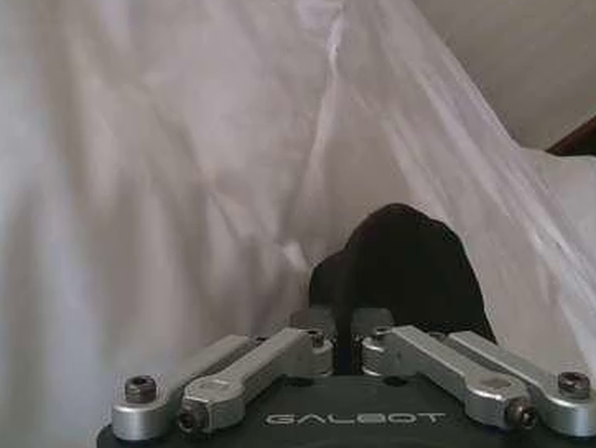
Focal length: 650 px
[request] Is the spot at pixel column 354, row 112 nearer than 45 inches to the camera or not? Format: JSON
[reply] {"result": true}
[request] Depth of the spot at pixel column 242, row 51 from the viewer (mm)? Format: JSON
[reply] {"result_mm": 375}
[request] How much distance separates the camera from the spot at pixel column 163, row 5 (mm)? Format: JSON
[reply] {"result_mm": 347}
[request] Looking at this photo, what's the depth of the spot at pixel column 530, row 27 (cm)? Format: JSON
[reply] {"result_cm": 329.9}
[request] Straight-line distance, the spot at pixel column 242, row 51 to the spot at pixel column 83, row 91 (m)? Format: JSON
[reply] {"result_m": 0.167}
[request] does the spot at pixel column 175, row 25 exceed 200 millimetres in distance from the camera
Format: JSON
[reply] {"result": true}
